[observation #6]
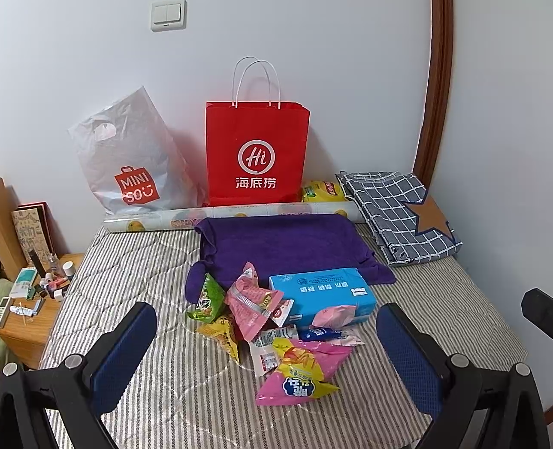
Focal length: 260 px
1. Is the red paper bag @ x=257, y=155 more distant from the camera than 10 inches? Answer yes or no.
Yes.
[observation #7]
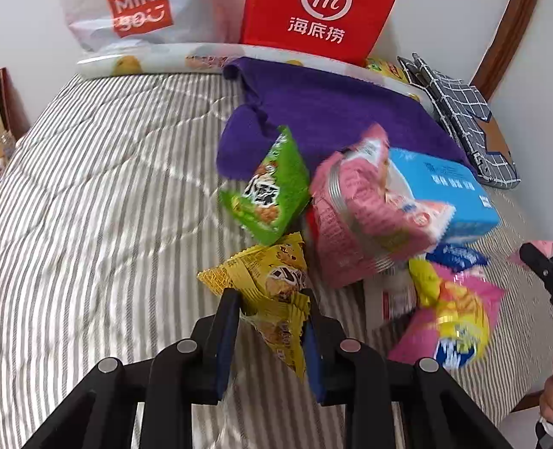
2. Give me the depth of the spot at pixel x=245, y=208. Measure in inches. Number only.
6.9
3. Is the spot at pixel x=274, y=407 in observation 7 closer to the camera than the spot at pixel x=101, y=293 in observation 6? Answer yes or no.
Yes.
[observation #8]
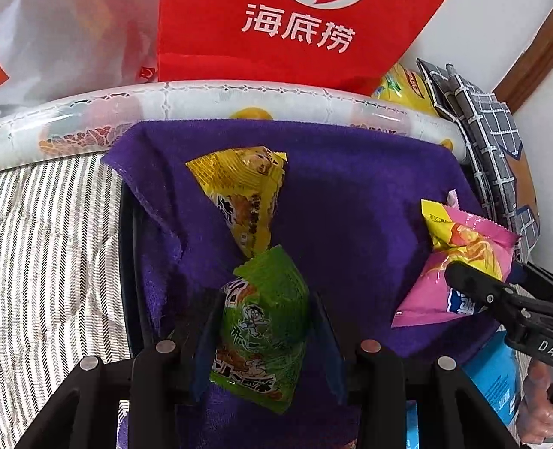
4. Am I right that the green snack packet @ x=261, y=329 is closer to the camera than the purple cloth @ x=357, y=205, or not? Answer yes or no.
Yes.
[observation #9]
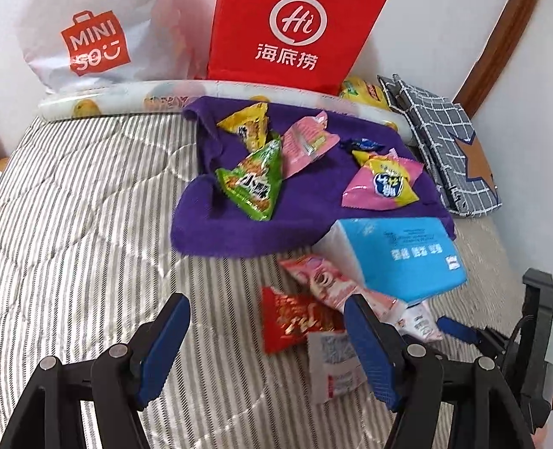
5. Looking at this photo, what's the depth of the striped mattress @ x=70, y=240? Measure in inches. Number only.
7.7
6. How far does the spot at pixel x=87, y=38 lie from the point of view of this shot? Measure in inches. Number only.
8.2
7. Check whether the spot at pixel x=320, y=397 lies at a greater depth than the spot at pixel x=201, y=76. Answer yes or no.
No.
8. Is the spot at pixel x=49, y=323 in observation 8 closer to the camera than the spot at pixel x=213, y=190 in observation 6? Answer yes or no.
Yes.
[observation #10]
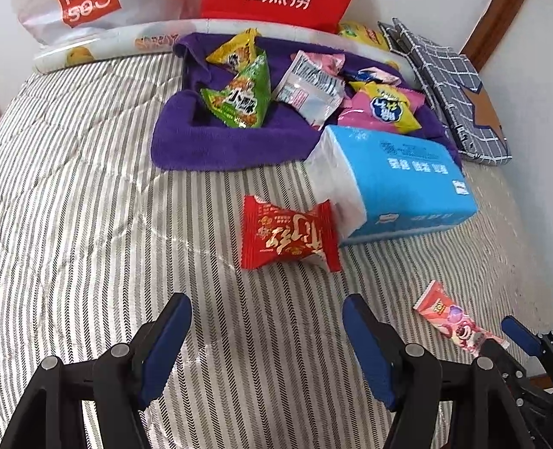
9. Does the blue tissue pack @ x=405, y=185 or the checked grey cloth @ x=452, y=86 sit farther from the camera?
checked grey cloth
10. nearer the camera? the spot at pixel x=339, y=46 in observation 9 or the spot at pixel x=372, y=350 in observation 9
spot at pixel x=372, y=350 in observation 9
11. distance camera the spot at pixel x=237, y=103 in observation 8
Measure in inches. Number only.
6.6
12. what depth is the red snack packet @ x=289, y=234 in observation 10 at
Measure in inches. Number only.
7.1
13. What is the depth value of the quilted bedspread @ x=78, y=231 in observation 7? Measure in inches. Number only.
6.4
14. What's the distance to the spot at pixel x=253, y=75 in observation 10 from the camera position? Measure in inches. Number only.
8.3
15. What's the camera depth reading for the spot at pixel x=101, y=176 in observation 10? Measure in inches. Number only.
7.4
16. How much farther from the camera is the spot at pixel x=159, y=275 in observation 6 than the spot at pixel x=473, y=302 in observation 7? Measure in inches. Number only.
12.6
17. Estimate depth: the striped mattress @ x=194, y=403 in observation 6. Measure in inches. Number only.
10.6
